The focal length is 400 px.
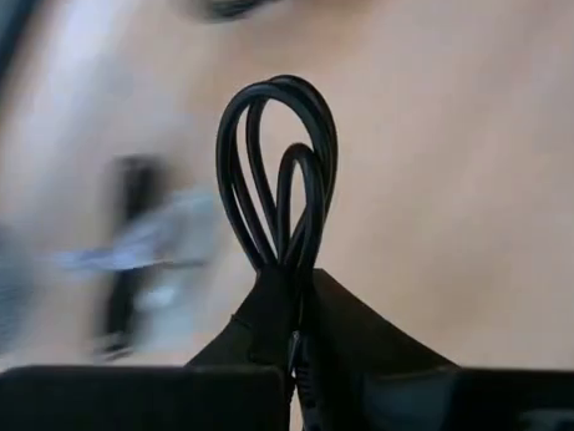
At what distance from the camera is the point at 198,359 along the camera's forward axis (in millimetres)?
61

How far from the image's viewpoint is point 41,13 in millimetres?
338

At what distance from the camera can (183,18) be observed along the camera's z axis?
288mm

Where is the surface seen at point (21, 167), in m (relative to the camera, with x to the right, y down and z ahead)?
(-0.231, -0.042, 0.333)

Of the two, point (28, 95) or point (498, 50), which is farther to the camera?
point (28, 95)

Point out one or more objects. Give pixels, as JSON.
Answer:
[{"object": "black USB-C cable", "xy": [278, 168]}]

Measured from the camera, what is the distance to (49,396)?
0.03m

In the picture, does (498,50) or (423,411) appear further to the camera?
(498,50)

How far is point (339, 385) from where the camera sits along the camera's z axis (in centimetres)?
6.9

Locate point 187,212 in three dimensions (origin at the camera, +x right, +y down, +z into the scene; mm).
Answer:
(-69, -2, 275)

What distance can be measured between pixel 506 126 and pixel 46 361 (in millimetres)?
358

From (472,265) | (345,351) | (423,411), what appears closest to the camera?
(423,411)

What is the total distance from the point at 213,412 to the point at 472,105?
22.7 centimetres

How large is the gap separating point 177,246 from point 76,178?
4.39 inches

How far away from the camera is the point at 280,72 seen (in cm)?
25.9

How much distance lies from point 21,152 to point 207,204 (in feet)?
0.64

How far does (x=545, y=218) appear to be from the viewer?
0.21m

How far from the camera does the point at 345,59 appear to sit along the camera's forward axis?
24.6 centimetres
